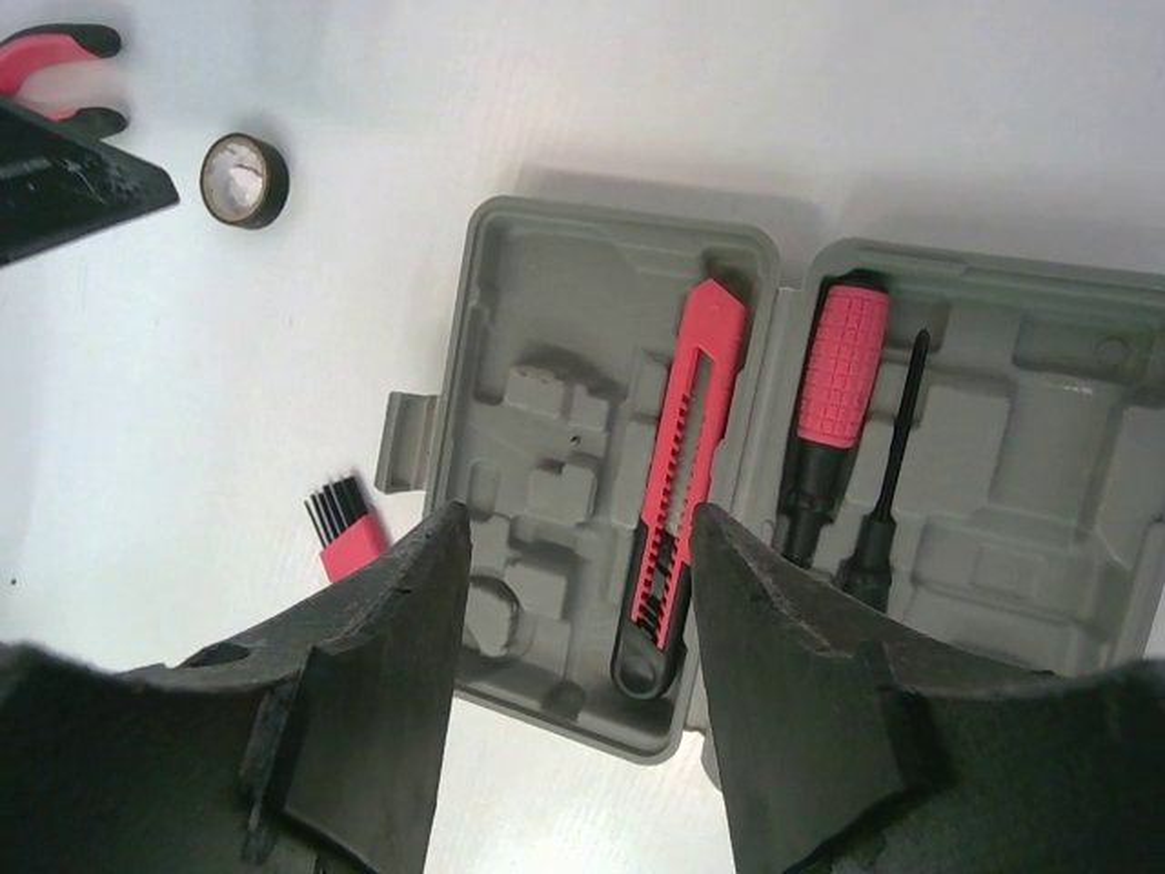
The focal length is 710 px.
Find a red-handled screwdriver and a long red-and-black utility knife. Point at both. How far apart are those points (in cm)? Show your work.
Red-handled screwdriver: pixel (840, 377), depth ≈ 23.6 cm
Long red-and-black utility knife: pixel (698, 399), depth ≈ 26.5 cm
Gap in the image plane ≈ 4.3 cm
Depth gap = 26.5 - 23.6 = 2.9 cm
Total distance = sqrt(gap in the image plane^2 + depth gap^2) = sqrt(4.3^2 + 2.9^2) = 5.2 cm
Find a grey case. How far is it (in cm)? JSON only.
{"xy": [1029, 505], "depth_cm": 23.2}
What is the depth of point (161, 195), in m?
0.250
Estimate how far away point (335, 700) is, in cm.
6.6
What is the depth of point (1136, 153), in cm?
22.6
